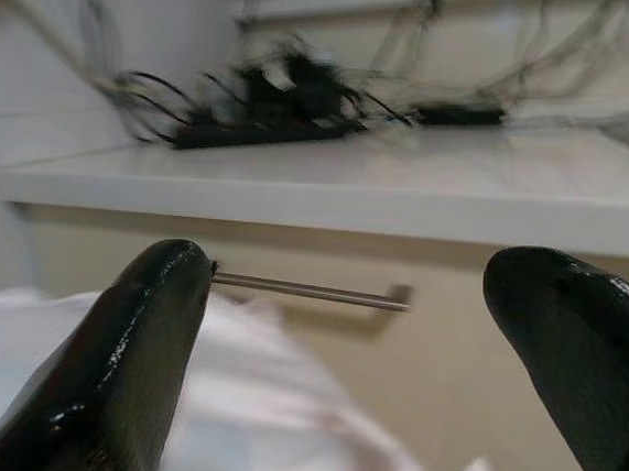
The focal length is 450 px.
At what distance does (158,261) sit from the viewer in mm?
83

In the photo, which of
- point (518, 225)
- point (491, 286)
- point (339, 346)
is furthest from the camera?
point (339, 346)

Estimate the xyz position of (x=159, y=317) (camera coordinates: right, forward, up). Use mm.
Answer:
(-25, 72, -13)

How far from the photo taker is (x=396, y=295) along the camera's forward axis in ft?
1.075

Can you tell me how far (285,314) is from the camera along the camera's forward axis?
36.3 cm

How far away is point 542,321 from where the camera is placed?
0.082 m

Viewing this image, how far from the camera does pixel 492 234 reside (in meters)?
0.285

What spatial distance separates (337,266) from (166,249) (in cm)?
25.2

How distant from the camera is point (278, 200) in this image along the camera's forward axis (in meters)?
0.338

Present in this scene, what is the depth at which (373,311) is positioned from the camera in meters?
0.338

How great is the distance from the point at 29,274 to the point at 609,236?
0.531m

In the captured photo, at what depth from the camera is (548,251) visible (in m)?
0.090

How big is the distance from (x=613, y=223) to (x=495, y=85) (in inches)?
20.72

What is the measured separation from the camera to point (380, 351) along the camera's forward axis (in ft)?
1.120

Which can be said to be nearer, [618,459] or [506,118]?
[618,459]

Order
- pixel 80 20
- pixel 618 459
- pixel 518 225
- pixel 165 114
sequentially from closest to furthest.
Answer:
pixel 618 459 → pixel 518 225 → pixel 80 20 → pixel 165 114

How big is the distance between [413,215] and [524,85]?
532mm

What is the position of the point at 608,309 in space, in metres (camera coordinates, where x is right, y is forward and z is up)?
(0.046, 0.069, -0.012)

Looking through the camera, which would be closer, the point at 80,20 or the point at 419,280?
the point at 419,280

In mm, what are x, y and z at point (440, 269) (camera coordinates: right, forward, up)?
(86, 307, -23)

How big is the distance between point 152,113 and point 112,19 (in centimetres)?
12.5

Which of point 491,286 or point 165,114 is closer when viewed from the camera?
point 491,286

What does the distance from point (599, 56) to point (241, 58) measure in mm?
583
